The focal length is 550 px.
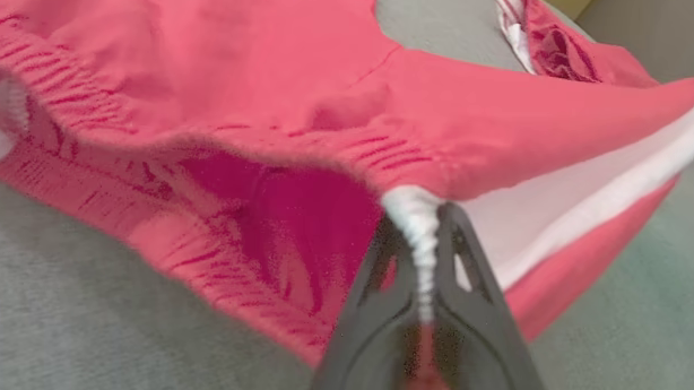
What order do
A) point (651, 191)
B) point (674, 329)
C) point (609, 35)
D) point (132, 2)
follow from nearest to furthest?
point (651, 191) < point (132, 2) < point (674, 329) < point (609, 35)

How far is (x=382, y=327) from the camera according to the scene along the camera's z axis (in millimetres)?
76

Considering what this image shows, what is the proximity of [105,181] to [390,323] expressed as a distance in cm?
13.8

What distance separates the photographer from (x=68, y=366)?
0.17 m

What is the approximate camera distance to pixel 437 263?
8.6 centimetres

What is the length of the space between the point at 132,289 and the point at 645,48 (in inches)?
36.41

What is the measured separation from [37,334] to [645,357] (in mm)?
290

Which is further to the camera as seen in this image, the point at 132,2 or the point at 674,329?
the point at 674,329

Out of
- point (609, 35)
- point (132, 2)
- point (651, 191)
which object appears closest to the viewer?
point (651, 191)

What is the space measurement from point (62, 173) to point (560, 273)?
15.7 cm

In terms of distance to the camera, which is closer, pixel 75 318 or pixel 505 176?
pixel 505 176

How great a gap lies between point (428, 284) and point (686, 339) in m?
0.32

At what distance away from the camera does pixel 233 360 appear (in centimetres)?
18.9

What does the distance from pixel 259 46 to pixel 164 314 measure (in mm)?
137

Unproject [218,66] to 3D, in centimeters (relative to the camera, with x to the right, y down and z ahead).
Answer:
(-5.3, -5.4, 23.6)

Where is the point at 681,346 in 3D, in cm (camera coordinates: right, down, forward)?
(20.5, 9.4, 31.9)

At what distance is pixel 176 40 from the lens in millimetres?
232

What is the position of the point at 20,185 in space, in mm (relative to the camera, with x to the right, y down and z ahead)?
(-104, -3, 191)

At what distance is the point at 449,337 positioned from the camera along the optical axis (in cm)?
7.9

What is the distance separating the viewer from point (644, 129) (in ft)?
0.61

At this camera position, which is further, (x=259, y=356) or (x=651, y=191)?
(x=259, y=356)

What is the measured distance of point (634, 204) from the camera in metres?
0.16

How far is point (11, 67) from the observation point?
16.5 cm
